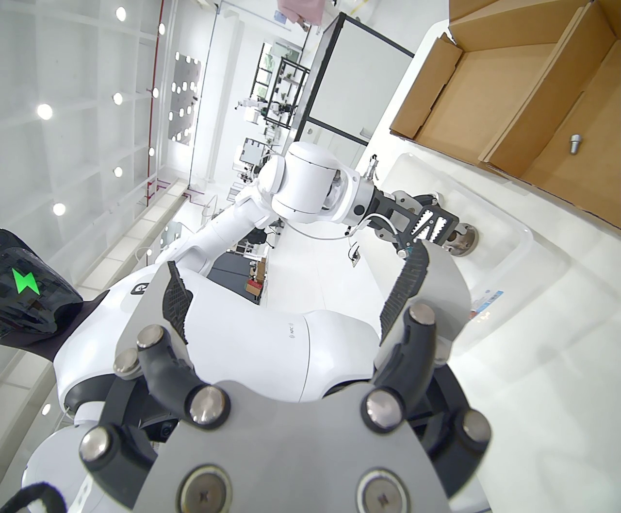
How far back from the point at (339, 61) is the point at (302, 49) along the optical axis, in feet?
15.2 ft.
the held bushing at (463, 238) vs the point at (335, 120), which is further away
The point at (335, 120).
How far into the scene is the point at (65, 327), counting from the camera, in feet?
1.4 ft.
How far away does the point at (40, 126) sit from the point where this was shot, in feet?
11.7 ft.
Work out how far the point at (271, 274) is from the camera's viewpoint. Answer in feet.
17.1 ft.
